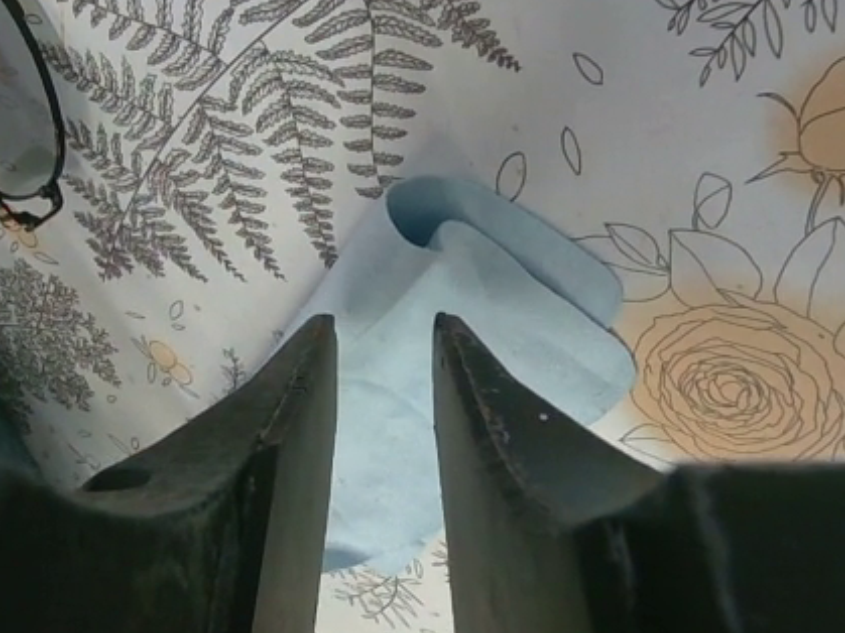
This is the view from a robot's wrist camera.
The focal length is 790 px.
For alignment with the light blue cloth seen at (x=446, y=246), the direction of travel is right.
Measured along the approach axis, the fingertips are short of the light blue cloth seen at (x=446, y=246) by 2 centimeters.
